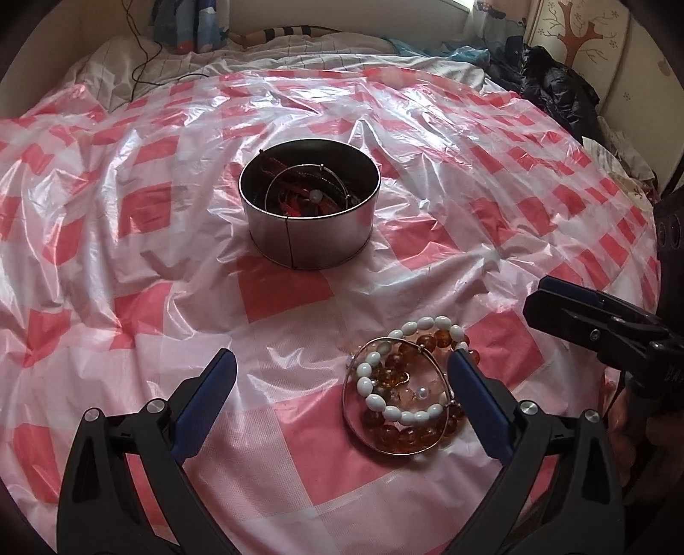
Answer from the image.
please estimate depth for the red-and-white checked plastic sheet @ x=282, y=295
Somewhere near 162 millimeters.
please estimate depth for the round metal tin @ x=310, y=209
Somewhere near 193 millimeters.
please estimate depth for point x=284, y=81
Somewhere near 425 millimeters.
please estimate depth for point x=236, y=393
Somewhere near 113 millimeters.
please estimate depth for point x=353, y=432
Somewhere near 109 millimeters.
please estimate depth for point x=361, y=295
Somewhere near 163 millimeters.
